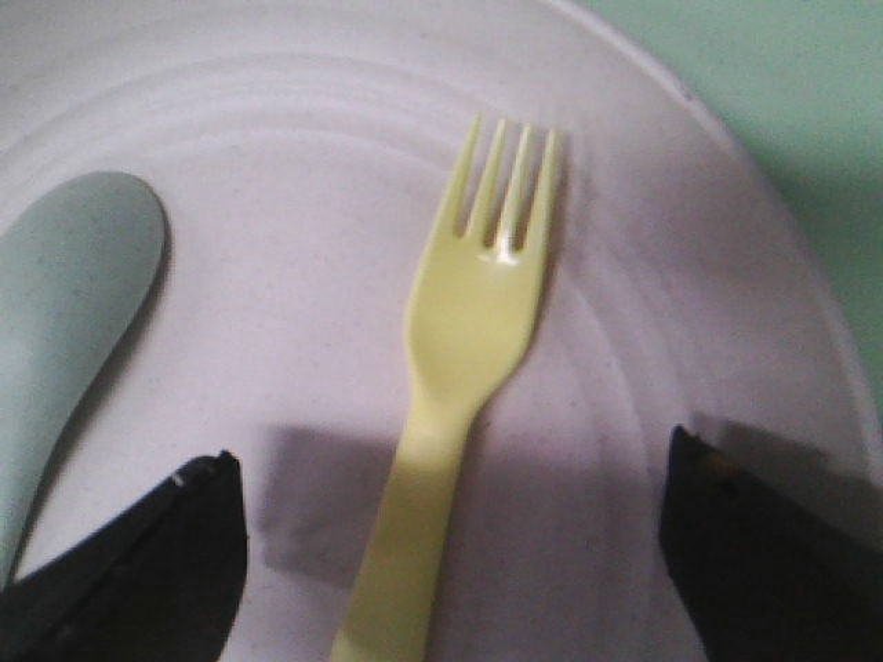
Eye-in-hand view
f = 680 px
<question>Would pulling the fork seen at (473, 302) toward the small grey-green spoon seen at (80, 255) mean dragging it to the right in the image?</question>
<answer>No.</answer>
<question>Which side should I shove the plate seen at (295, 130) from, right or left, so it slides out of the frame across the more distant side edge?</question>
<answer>Left.</answer>
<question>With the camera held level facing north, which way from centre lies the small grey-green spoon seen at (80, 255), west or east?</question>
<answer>West.</answer>
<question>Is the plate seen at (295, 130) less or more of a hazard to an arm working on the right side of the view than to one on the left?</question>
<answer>Less.</answer>
